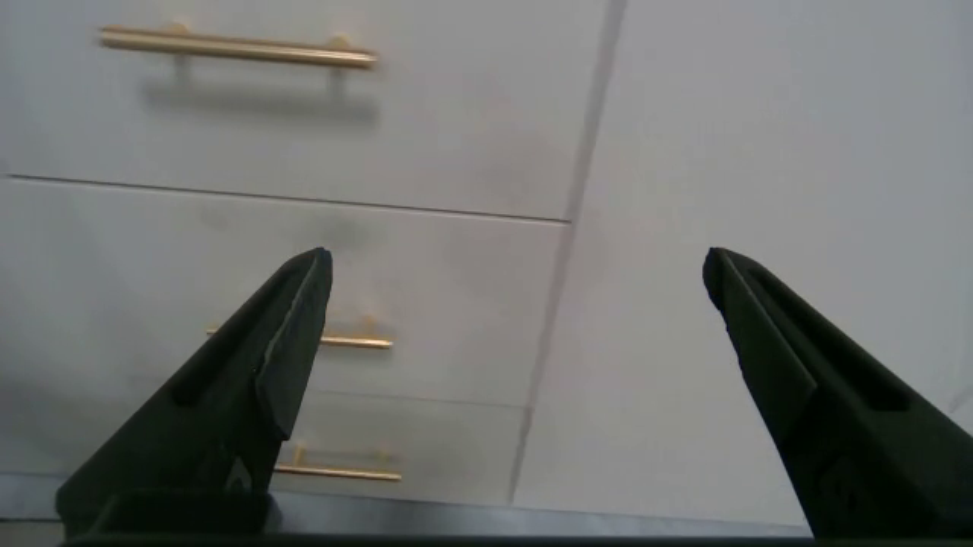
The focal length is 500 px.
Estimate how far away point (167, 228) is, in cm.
35.8
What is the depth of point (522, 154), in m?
0.311
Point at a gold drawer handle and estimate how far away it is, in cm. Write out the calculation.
Position in the image: (174, 40)
Opposite edges: (100, 33), (376, 56)
Span in pixels = √((376 - 100)² + (56 - 33)²) = 277 px
Physical span ≈ 13.7 cm
Depth = focal length × physical span / span in pixels = 500 × 13.7 / 277 = 24.7 cm
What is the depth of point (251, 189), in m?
0.334
